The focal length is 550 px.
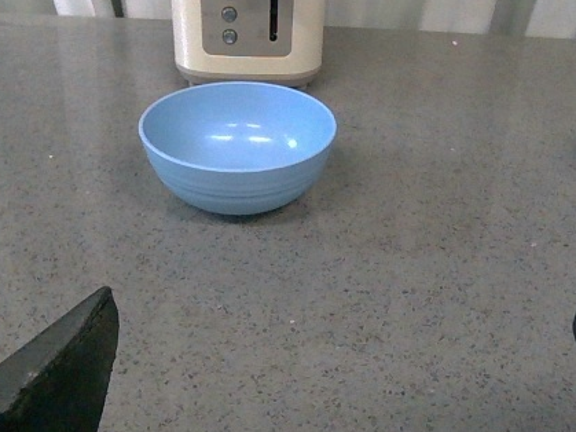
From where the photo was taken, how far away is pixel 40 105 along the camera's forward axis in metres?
0.532

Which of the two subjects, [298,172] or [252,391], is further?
[298,172]

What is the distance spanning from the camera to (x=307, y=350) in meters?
0.291

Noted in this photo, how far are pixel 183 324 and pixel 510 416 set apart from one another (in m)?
0.172

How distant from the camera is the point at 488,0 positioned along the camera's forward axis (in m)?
0.758

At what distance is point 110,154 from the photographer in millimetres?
458

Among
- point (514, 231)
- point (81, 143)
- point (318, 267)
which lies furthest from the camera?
point (81, 143)

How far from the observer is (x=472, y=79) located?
63.8 cm

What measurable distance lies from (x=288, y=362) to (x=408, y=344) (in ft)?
0.216

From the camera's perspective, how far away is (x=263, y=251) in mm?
361

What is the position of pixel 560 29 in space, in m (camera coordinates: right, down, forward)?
(0.398, -0.272, 0.784)

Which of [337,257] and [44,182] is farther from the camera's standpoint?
[44,182]

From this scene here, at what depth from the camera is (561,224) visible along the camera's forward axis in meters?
0.396

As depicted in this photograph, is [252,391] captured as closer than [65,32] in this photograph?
Yes

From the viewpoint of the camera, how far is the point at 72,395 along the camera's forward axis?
0.274 ft

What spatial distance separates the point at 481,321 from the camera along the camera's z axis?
312 millimetres

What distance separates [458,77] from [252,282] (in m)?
0.428

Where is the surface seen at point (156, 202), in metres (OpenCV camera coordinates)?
(-0.097, -0.010, 0.405)

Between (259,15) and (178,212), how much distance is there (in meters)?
0.226

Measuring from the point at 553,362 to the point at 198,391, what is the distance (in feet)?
0.598

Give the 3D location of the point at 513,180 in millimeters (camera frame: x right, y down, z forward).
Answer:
(185, -29, 448)

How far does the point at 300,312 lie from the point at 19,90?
0.416 m

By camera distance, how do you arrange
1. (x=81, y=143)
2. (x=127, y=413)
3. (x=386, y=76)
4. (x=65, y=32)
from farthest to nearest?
(x=65, y=32), (x=386, y=76), (x=81, y=143), (x=127, y=413)
